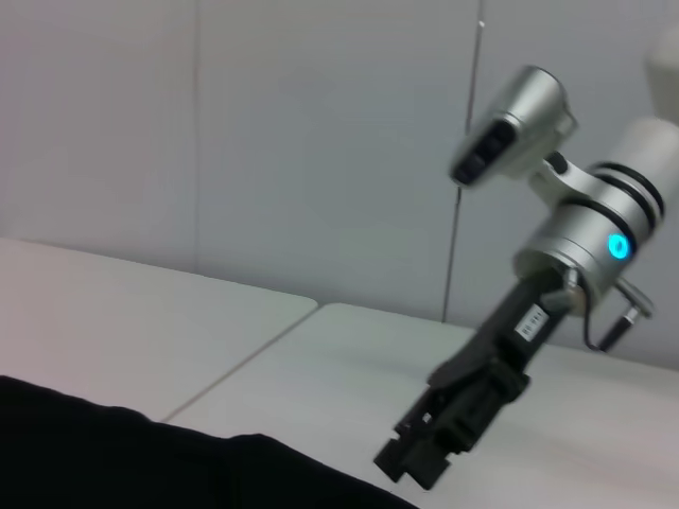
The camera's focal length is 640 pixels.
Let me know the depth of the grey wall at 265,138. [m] 0.889
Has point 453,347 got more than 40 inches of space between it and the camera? no
